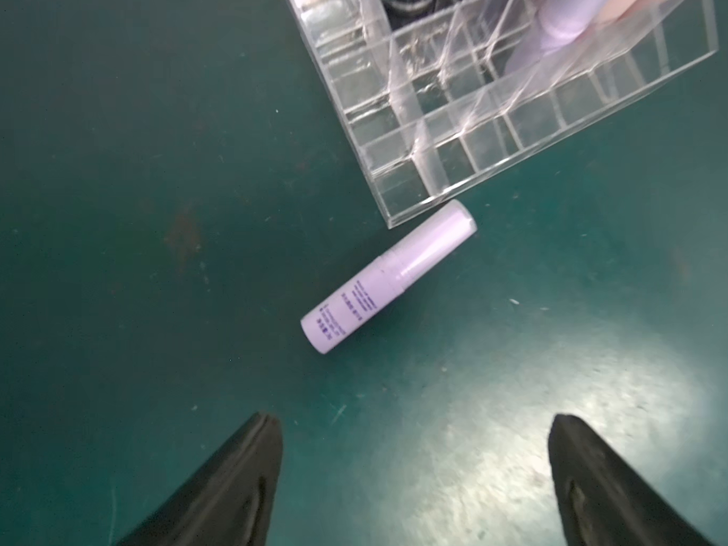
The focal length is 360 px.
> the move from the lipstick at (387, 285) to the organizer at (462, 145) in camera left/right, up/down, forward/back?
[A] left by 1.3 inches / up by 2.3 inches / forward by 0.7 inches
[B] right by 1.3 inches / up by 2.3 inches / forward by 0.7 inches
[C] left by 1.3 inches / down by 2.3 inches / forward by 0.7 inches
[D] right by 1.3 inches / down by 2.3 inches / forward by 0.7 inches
B
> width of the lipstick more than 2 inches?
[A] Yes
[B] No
B
